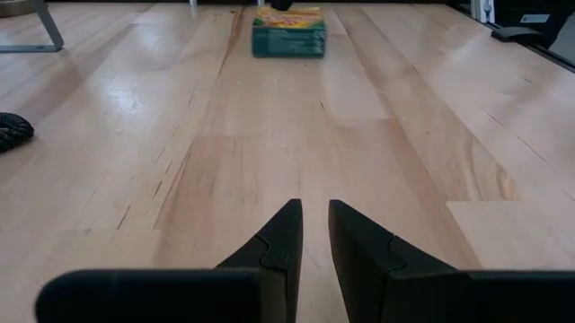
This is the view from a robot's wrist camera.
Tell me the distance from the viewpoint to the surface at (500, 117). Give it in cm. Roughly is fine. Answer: approx. 21 cm
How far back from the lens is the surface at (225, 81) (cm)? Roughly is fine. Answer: approx. 25 cm
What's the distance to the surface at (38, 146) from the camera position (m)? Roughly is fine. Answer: approx. 0.18 m
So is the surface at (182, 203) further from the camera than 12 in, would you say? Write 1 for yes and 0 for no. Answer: 0
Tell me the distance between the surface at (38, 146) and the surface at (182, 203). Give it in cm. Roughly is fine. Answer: approx. 11 cm
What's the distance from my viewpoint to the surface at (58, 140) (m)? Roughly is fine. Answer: approx. 0.18 m
